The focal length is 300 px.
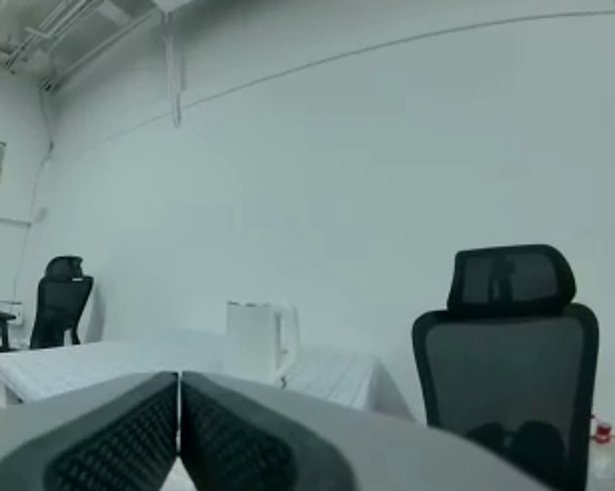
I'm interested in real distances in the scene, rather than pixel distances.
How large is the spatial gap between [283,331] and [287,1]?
1.62m

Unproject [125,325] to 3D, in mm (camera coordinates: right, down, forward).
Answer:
(-1010, 492, 1491)

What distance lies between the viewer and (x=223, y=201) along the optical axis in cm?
139.2

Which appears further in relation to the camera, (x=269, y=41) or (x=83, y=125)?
(x=83, y=125)

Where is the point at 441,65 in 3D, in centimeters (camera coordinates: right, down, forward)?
(59.7, -70.4, 118.5)

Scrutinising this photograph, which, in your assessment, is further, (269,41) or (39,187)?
(39,187)

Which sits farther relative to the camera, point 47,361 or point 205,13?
point 205,13

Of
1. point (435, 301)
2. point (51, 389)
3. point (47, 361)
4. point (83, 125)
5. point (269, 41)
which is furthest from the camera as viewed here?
point (83, 125)

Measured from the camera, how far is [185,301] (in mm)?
1406

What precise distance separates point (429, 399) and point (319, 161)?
3.083 ft

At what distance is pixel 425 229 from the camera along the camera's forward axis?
1188 millimetres

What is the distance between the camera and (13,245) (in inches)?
64.71

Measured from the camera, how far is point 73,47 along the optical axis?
5.230 feet

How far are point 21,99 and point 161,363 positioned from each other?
260.3 cm

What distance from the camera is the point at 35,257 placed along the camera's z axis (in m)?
1.71

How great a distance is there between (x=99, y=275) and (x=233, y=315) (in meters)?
1.43

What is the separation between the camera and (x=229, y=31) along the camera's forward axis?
1442 millimetres

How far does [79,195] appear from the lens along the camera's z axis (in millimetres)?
1676

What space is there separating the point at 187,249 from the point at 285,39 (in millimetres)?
1179

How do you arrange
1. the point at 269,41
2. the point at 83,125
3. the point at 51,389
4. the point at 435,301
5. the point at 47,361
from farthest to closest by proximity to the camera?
the point at 83,125, the point at 269,41, the point at 435,301, the point at 47,361, the point at 51,389

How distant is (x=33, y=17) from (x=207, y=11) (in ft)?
4.38

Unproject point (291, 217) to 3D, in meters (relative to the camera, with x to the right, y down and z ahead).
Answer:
(-0.065, -0.118, 1.308)

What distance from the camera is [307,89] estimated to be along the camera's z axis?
1.32 meters
